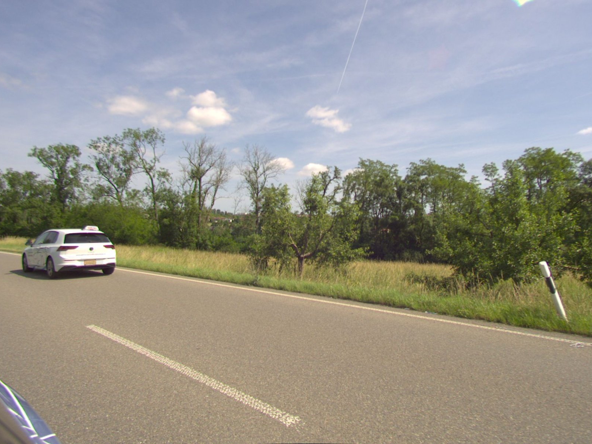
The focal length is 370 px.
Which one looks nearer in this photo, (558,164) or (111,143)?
(558,164)

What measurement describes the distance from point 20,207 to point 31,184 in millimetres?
5530

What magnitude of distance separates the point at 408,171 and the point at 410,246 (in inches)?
470

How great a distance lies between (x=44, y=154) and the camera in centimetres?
8079

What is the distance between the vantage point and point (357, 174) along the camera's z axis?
55130 mm

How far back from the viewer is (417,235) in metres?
54.5

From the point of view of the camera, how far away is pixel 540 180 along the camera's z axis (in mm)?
45110

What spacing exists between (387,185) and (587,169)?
82.6 feet

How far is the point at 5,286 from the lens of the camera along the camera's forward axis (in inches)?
383

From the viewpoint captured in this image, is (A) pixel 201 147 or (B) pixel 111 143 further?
(B) pixel 111 143

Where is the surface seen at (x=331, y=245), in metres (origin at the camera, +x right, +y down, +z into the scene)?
(1.54, 0.97, 15.68)

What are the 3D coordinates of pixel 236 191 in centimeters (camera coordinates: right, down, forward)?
(-861, -444, 5474)

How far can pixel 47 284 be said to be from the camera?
10.1 meters

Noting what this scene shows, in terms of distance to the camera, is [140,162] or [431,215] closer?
[431,215]

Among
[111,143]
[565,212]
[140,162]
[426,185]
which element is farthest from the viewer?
[111,143]

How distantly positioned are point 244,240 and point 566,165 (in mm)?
44861

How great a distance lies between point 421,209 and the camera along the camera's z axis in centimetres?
4934

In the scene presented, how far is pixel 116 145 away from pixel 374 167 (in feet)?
157

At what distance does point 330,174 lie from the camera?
61614 mm

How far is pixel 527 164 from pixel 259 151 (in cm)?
3756

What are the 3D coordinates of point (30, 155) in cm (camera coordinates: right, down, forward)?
(-5381, -1319, 7730)

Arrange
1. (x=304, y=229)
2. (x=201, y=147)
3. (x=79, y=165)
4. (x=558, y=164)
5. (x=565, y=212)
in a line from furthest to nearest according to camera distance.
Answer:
(x=79, y=165), (x=201, y=147), (x=558, y=164), (x=304, y=229), (x=565, y=212)

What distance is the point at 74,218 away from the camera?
69494mm
